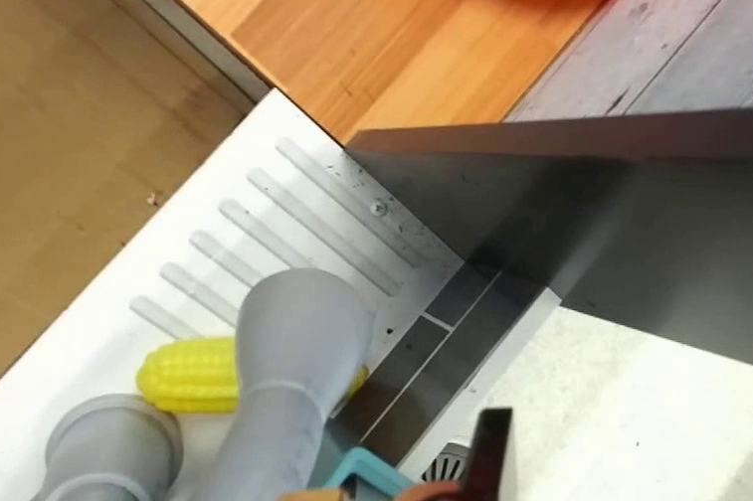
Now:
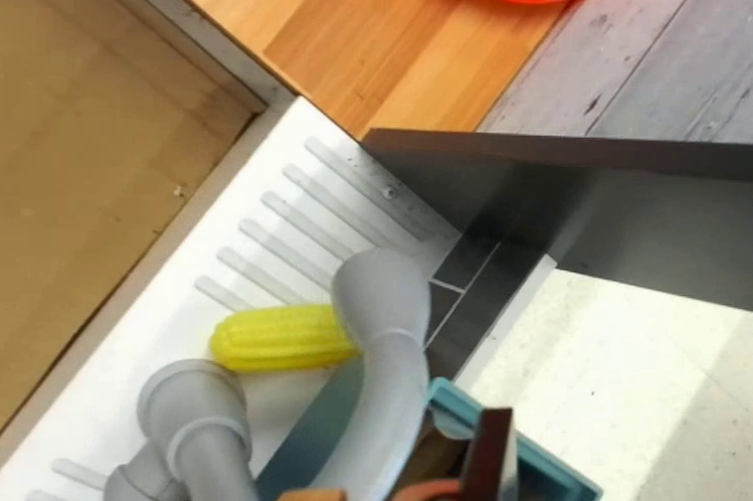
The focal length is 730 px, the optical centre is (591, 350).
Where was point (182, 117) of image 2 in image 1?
[161, 116]
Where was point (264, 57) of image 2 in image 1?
[232, 40]
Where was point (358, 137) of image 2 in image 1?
[343, 141]
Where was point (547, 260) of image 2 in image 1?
[548, 295]
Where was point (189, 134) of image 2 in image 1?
[169, 136]
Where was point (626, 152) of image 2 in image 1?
[618, 134]
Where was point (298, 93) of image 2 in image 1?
[273, 85]
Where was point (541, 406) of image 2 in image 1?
[581, 453]
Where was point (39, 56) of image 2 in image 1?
out of view
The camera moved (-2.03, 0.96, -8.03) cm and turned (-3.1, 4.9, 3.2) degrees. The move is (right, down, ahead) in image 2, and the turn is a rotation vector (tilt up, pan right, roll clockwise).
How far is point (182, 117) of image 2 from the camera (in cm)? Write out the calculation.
Match in image 1: (161, 116)
Lens distortion: small
With the camera's turn undone = (161, 116) rotated by (3.1, -4.9, -3.2) degrees = (48, 85)
Disparity in x = 48 - 182 = -134 px
Pixels from centre = 48 - 591 = -543 px
Depth = (focal length * move right - pixels from centre * move ahead) / disparity = (730 * (-2.03) - (-543) * (-8.03)) / (-134) = (-1481.9 - 4360.29) / (-134) = -5842.19 / (-134) = 43.6 cm
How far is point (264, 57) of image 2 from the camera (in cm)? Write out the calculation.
Match in image 1: (232, 40)
Lens distortion: small
With the camera's turn undone = (232, 40) rotated by (3.1, -4.9, -3.2) degrees = (121, -1)
Disparity in x = 121 - 264 = -143 px
Pixels from centre = 121 - 591 = -470 px
Depth = (focal length * move right - pixels from centre * move ahead) / disparity = (730 * (-2.03) - (-470) * (-8.03)) / (-143) = (-1481.9 - 3774.1) / (-143) = -5256 / (-143) = 36.8 cm
